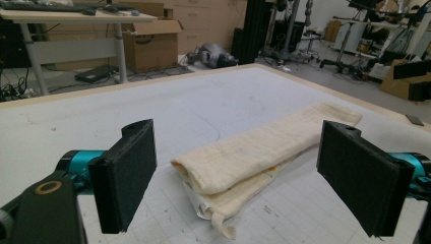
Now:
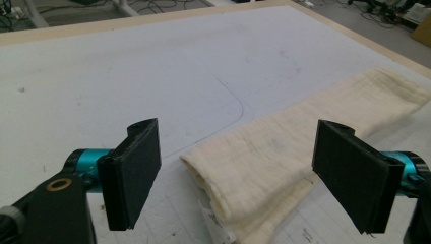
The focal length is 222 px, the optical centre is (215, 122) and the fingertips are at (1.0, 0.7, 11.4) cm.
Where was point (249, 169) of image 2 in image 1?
[221, 166]
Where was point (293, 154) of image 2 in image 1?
[253, 155]
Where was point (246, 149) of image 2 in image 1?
[219, 155]
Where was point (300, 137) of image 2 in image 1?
[260, 146]
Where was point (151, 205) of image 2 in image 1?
[149, 194]
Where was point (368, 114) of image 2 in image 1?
[312, 130]
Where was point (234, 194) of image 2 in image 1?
[209, 177]
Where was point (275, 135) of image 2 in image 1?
[241, 146]
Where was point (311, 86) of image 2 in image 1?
[274, 118]
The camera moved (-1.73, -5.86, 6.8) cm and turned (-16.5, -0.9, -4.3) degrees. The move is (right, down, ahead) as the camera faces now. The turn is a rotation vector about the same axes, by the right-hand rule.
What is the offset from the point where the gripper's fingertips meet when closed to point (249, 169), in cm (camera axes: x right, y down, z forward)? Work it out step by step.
In image 1: (221, 166)
Lens distortion: small
Without the rotation = (221, 166) rotated by (16.5, 0.9, 4.3) degrees = (224, 102)
Disparity in y = 102 − 169 = -67 px
Pixels from centre = 102 − 122 = -20 px
Depth = (focal length × move down − pixels from centre × move ahead) / disparity = (222 × (-5.86) − (-20) × 6.8) / (-67) = (-1300.92 − (-136)) / (-67) = -1164.92 / (-67) = 17.4 cm
Right of the camera = (x − centre x) × depth / focal length = (249 − 215) × 17.4 / 222 = 2.7 cm
Down from the camera = (y − centre y) × depth / focal length = (169 − 122) × 17.4 / 222 = 3.7 cm
Offset = (right, down, depth) − fingertips = (2.7, 3.7, 17.4) − (1.0, 0.7, 11.4) = (1.7, 3.0, 6.0) cm
Would closing now pinch that exact spot? no
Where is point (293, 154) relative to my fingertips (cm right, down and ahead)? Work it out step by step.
In image 1: (253, 155)
Lens distortion: small
Without the rotation = (253, 155) rotated by (16.5, 0.9, 4.3) degrees = (256, 94)
Disparity in y = 94 − 154 = -60 px
Pixels from centre = 94 − 122 = -28 px
Depth = (focal length × move down − pixels from centre × move ahead) / disparity = (222 × (-5.86) − (-28) × 6.8) / (-60) = (-1300.92 − (-190.4)) / (-60) = -1110.52 / (-60) = 18.5 cm
Right of the camera = (x − centre x) × depth / focal length = (293 − 215) × 18.5 / 222 = 6.5 cm
Down from the camera = (y − centre y) × depth / focal length = (154 − 122) × 18.5 / 222 = 2.7 cm
Offset = (right, down, depth) − fingertips = (6.5, 2.7, 18.5) − (1.0, 0.7, 11.4) = (5.5, 2.0, 7.1) cm
Would closing now pinch that exact spot? no
